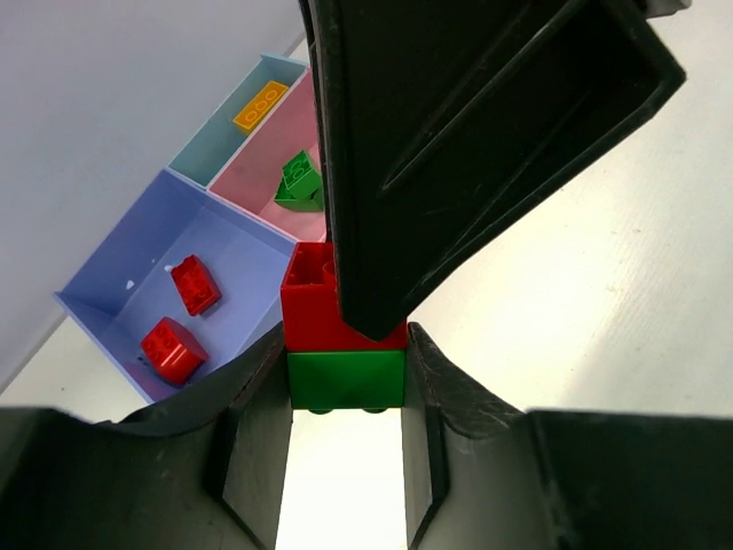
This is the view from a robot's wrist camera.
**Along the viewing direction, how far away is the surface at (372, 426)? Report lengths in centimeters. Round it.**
It's 35 cm away.

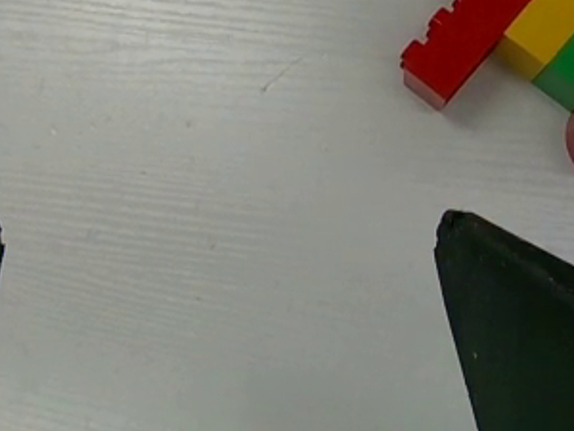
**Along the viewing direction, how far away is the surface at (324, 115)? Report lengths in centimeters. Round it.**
It's 31 cm away.

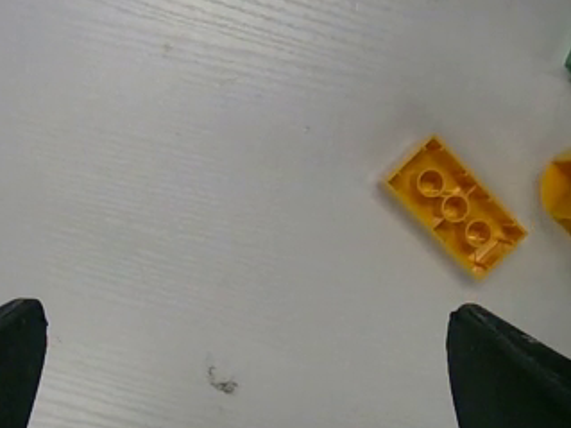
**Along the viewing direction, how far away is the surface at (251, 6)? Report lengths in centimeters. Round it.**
It's 33 cm away.

